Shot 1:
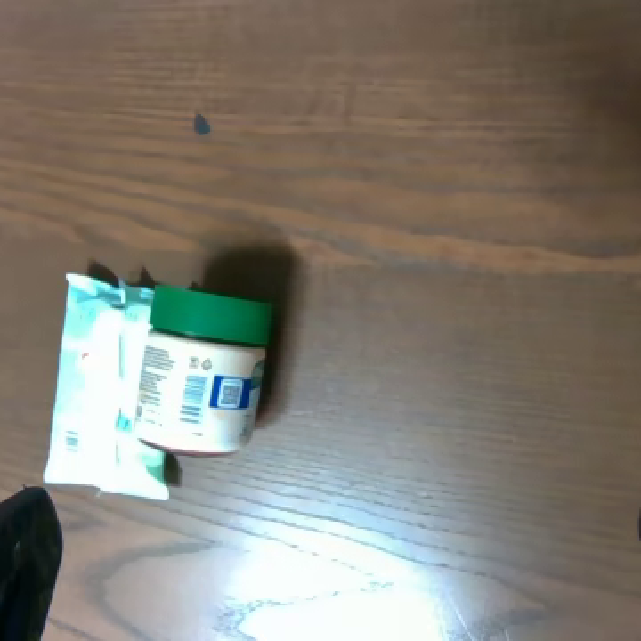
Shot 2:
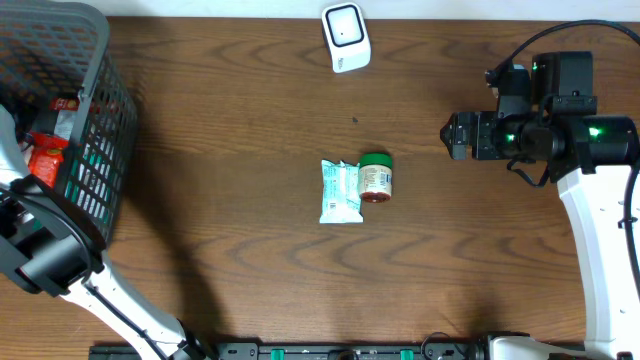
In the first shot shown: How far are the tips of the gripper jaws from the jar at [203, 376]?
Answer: ~20.9 cm
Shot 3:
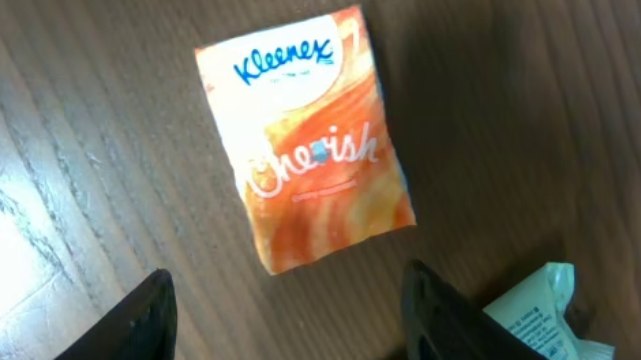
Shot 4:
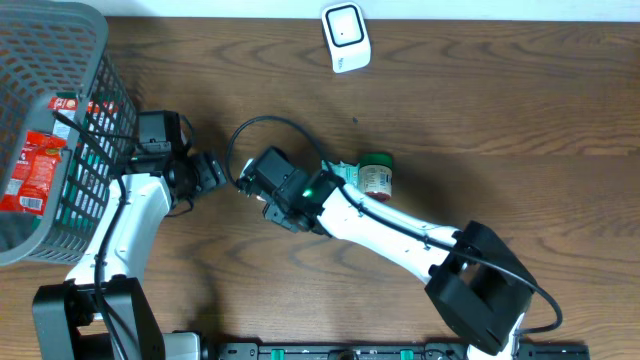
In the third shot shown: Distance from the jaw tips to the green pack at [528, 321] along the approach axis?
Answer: ~4.8 cm
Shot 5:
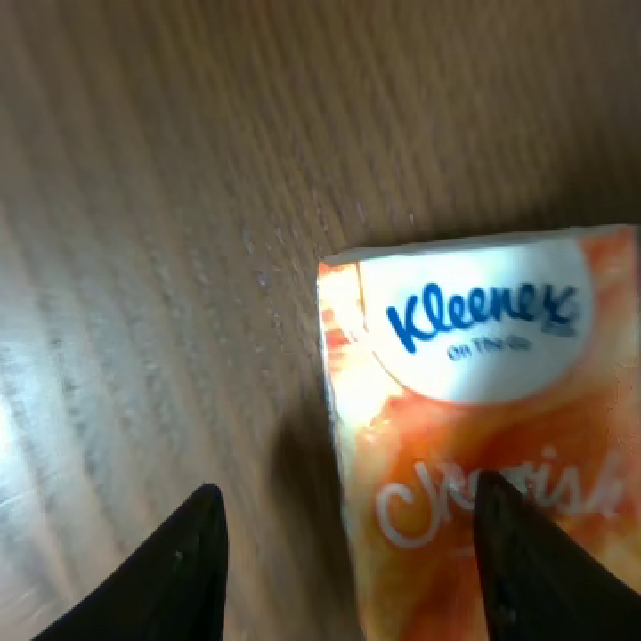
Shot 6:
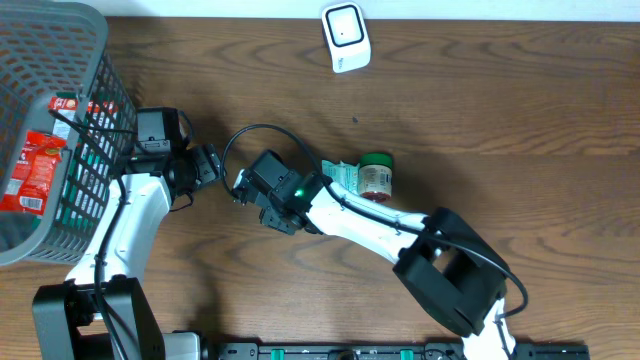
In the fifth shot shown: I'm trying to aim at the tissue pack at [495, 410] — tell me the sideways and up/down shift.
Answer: right 2.5 cm, up 2.1 cm
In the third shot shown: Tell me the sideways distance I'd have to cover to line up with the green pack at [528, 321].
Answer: right 9.1 cm
